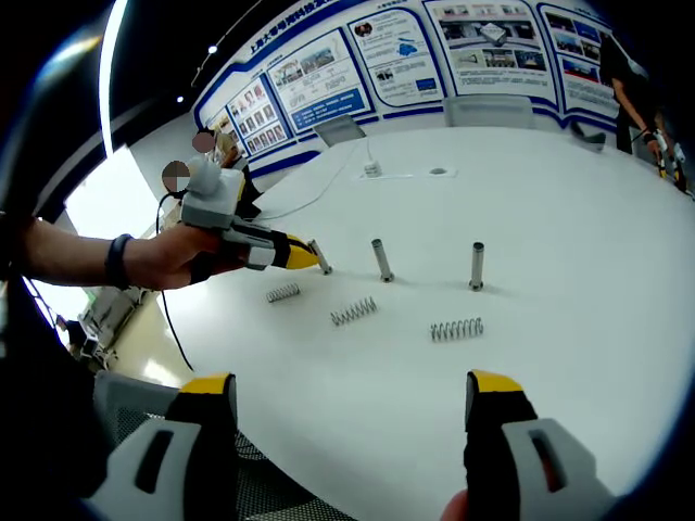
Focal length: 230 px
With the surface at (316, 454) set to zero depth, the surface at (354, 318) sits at 11 cm.
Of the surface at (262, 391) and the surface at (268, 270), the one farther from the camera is the surface at (268, 270).
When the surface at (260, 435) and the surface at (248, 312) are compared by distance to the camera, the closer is the surface at (260, 435).
